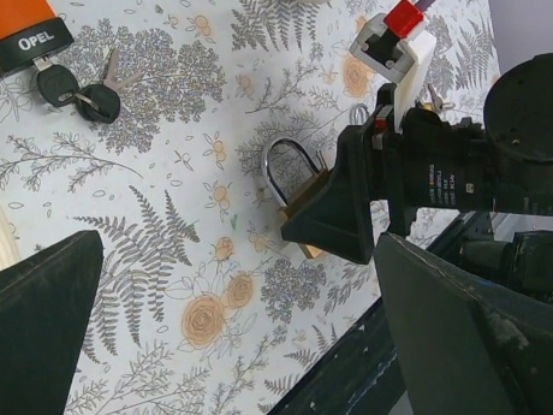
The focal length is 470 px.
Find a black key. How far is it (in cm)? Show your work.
Position in the image: (55, 81)
Opposite edges: (48, 67), (67, 104)
Size in the image = sqrt((67 - 48)^2 + (104 - 67)^2) = 42 px
Real size ≈ 2.3 cm
Distance from the camera = focal length * real size / size in the image = 470 * 2.3 / 42 = 25.7 cm
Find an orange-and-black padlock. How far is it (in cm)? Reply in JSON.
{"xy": [18, 29], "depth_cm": 25.2}
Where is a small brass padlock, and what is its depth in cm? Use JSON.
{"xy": [289, 206], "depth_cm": 38.8}
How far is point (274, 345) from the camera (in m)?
0.41
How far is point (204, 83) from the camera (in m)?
0.36
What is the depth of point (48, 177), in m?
0.29
